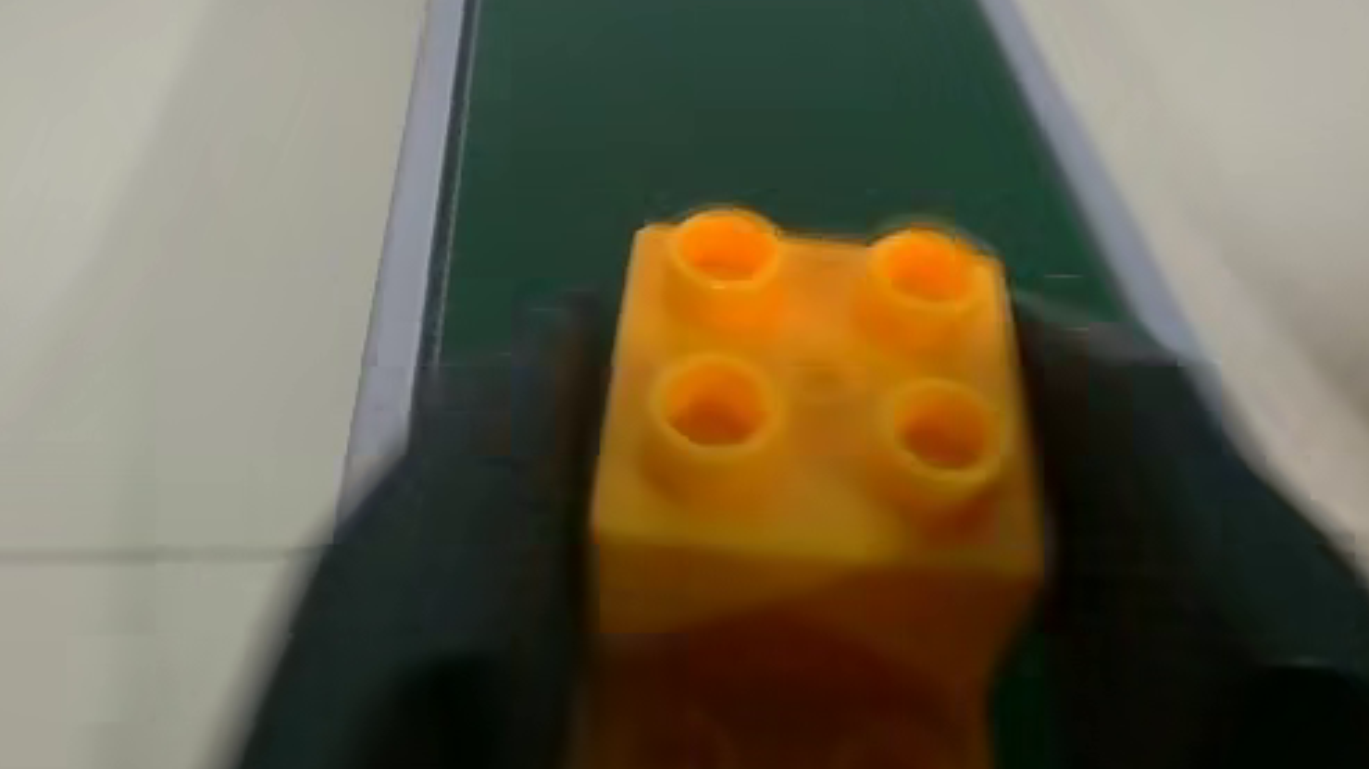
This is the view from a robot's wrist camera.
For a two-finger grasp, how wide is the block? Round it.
About 3 centimetres, judging by the image.
